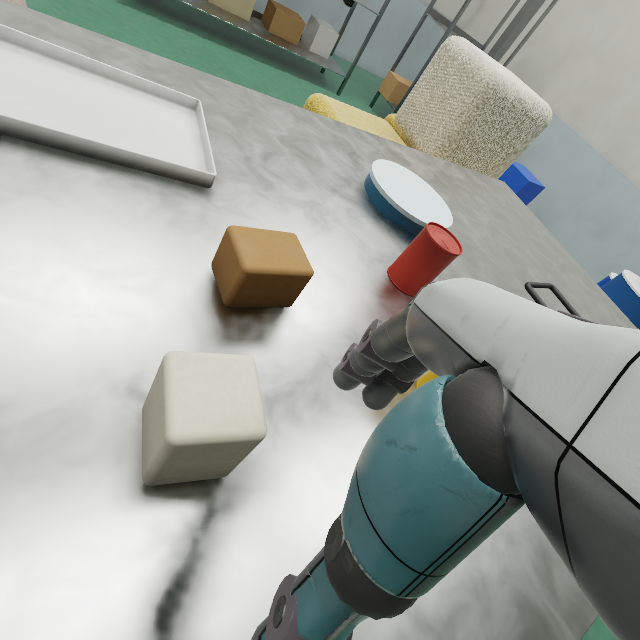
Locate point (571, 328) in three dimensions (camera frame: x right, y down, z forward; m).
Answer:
(0.054, 0.002, 0.084)

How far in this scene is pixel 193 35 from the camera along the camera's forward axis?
2.98 meters

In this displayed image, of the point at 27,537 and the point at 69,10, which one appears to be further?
the point at 69,10

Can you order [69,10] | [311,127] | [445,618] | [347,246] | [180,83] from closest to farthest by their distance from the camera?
[445,618]
[347,246]
[180,83]
[311,127]
[69,10]

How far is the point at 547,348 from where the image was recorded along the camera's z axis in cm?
8.3

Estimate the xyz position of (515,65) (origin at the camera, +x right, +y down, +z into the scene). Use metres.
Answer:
(2.344, -3.052, 4.684)

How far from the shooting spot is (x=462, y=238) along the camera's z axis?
2.659 ft

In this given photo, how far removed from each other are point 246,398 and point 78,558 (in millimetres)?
127

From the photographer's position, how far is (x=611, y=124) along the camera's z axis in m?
3.95

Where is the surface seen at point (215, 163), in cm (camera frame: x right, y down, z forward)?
(-14.1, -21.1, 52.8)

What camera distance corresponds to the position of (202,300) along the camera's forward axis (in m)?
0.38

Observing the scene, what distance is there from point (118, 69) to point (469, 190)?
0.85m

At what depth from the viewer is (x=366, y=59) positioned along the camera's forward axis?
5010 millimetres

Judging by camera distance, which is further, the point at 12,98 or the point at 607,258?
the point at 607,258

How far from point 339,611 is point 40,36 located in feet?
2.30

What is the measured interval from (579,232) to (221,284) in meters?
4.87

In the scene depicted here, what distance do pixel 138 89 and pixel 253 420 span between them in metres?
0.52

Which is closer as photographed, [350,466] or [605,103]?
[350,466]

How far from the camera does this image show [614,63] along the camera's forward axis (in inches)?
154.24

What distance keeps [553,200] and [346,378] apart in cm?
509.1

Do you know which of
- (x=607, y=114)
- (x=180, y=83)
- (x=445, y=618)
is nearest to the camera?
(x=445, y=618)

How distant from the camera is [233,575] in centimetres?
25.3

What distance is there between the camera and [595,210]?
407.6 cm
